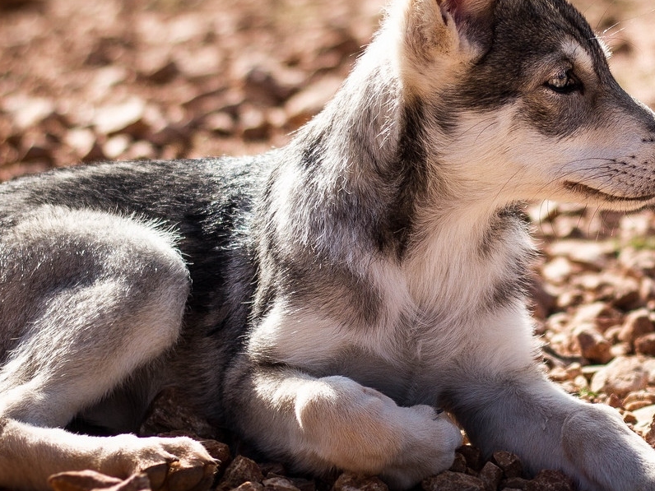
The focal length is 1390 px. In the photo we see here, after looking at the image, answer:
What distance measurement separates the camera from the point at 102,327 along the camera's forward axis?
14.9 ft

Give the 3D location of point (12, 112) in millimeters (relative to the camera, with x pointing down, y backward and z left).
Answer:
(-782, -8355, 1831)

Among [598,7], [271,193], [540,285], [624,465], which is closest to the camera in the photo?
[624,465]

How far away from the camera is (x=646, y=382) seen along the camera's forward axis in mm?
5165

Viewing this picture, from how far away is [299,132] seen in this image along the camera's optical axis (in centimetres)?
528

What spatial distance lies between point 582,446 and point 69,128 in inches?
179

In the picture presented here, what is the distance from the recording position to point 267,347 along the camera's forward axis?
469 centimetres

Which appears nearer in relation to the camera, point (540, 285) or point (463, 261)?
point (463, 261)

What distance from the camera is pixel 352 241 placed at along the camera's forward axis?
475cm

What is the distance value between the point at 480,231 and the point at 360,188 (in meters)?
0.46

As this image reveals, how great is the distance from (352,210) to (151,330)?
2.56 ft

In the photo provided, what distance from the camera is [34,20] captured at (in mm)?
10571

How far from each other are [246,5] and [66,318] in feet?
20.5

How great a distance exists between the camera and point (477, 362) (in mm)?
4815

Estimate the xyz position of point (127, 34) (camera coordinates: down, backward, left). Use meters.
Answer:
(-1.50, -10.01, 1.41)

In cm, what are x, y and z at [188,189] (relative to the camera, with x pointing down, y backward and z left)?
(-22, -543, 53)

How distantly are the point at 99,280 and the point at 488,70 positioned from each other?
4.83ft

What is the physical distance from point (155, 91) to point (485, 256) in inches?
168

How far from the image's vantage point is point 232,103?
8133 millimetres

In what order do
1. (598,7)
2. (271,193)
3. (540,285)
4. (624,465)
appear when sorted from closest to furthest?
(624,465) < (271,193) < (540,285) < (598,7)

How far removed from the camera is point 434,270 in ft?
15.7

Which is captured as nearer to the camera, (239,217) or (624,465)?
(624,465)
